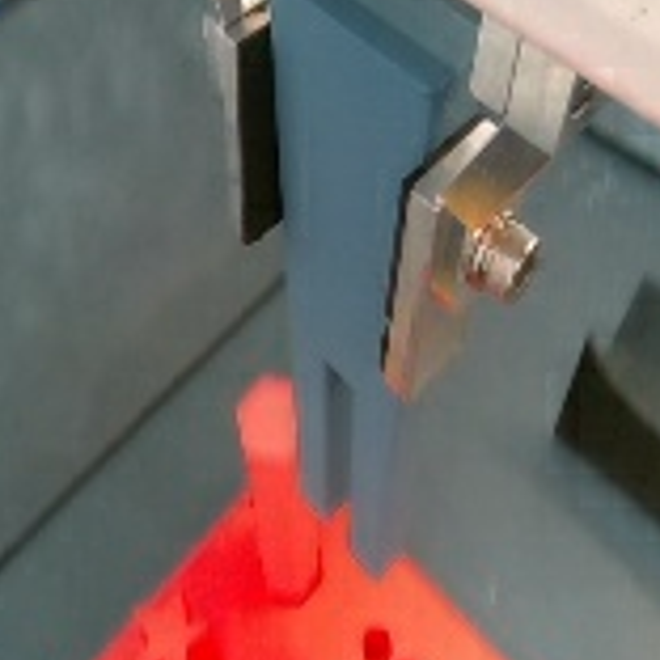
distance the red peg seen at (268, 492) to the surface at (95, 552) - 18.6 cm
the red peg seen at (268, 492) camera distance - 28.0 cm
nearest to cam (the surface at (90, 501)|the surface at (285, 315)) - The surface at (90, 501)
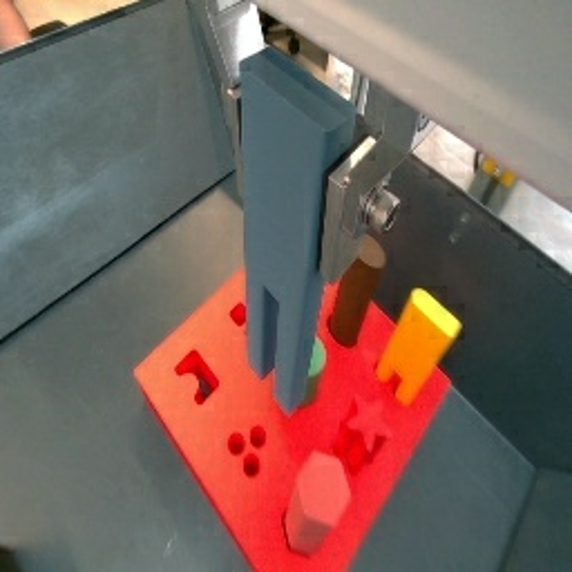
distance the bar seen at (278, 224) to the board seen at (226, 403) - 22.6 cm
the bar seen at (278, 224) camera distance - 14.0 cm
